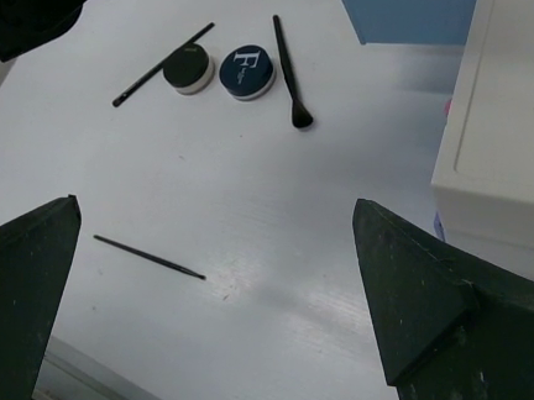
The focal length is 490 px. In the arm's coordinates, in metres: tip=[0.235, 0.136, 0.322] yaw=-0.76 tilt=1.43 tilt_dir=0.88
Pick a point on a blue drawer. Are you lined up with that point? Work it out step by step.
Blue drawer: pixel (406, 9)
Where the gripper would land if lowered vertically: (396, 350)
Gap right in the image ≈ 0.069 m
Gap up in the image ≈ 0.227 m
Image right, in the arm's axes = (cos(yaw), sin(yaw)) = (cos(-0.76), sin(-0.76)) = (0.725, -0.689)
Image up, in the arm's axes = (-sin(yaw), cos(yaw)) = (0.689, 0.725)
Move = gap right × image right + gap up × image up = 0.069 × (0.725, -0.689) + 0.227 × (0.689, 0.725) = (0.206, 0.117) m
New position = tip + move = (0.235, 0.136) + (0.206, 0.117) = (0.441, 0.253) m
Distance to move = √(0.206² + 0.117²) = 0.237 m
Lined up (within 0.02 m)? 0.237 ≥ 0.02, so no
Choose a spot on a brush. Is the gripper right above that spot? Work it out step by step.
Brush: pixel (288, 67)
Where the gripper would land if lowered vertically: (396, 350)
Gap right in the image ≈ -0.068 m
Gap up in the image ≈ 0.308 m
Image right, in the arm's axes = (cos(yaw), sin(yaw)) = (cos(-0.76), sin(-0.76)) = (0.725, -0.689)
Image up, in the arm's axes = (-sin(yaw), cos(yaw)) = (0.689, 0.725)
Move = gap right × image right + gap up × image up = -0.068 × (0.725, -0.689) + 0.308 × (0.689, 0.725) = (0.163, 0.270) m
New position = tip + move = (0.235, 0.136) + (0.163, 0.270) = (0.398, 0.406) m
Distance to move = √(0.163² + 0.270²) = 0.315 m
Lined up (within 0.02 m)? 0.315 ≥ 0.02, so no
